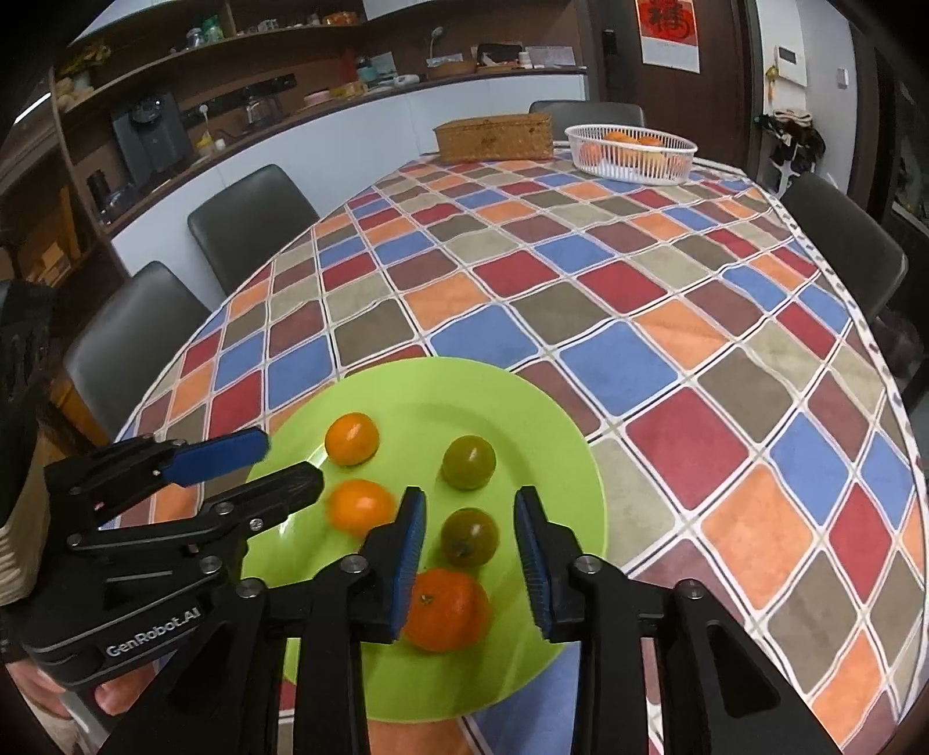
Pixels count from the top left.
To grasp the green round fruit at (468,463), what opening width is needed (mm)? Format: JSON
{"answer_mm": 27}
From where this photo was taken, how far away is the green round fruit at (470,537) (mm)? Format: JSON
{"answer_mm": 152}
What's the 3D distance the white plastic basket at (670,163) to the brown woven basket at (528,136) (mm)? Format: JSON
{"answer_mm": 298}
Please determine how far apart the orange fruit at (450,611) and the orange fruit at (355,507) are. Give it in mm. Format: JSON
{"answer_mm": 74}
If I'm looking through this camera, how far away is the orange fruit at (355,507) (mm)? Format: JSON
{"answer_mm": 171}
